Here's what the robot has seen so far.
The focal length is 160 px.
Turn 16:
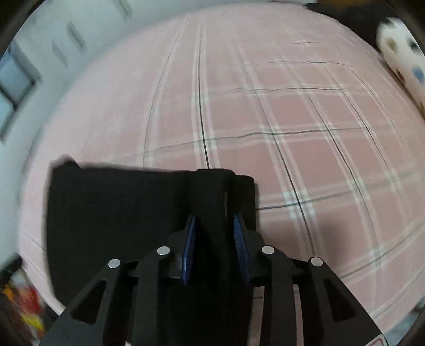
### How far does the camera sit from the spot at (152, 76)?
323 millimeters.

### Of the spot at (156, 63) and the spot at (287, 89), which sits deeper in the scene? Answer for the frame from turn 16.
It's the spot at (156, 63).

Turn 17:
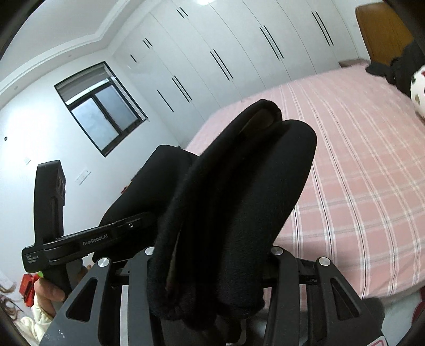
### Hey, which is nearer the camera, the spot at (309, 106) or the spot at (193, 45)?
Going with the spot at (309, 106).

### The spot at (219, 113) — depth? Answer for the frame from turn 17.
Close to 1577 millimeters.

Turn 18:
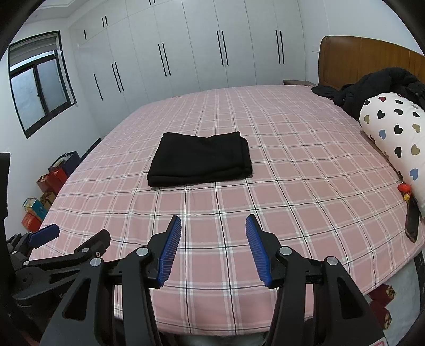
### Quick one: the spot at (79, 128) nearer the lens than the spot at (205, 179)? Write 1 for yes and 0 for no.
0

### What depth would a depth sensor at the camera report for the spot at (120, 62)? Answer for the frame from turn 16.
I'd say 492 millimeters.

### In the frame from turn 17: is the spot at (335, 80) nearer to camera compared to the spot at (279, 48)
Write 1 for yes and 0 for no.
1

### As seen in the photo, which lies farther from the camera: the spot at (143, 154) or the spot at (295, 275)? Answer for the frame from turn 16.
That would be the spot at (143, 154).

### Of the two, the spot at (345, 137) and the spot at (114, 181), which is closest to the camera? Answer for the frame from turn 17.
The spot at (345, 137), it seems.

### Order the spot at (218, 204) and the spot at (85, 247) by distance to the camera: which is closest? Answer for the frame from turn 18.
That's the spot at (85, 247).

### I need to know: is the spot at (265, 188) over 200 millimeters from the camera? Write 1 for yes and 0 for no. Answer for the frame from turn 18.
1

